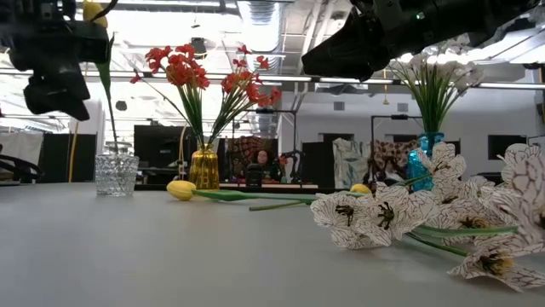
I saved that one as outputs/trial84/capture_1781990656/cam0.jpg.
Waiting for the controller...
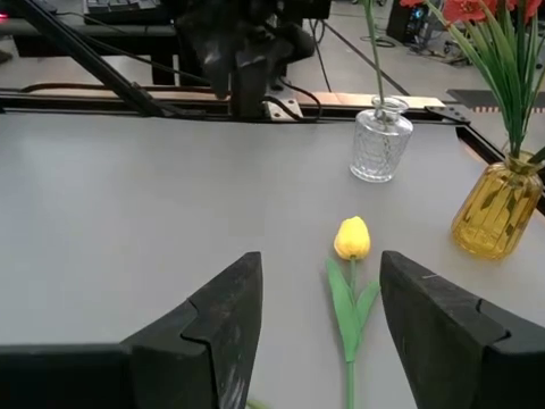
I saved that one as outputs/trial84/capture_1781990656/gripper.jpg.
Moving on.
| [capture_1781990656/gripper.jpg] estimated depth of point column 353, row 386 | 270 mm |
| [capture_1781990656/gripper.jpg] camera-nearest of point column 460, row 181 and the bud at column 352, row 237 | the bud at column 352, row 237 |
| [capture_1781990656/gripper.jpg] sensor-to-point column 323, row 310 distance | 321 mm |
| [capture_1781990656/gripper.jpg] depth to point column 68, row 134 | 519 mm |
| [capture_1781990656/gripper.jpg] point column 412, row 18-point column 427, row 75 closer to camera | point column 427, row 75 |
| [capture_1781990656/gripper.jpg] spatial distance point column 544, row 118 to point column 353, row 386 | 3759 mm |
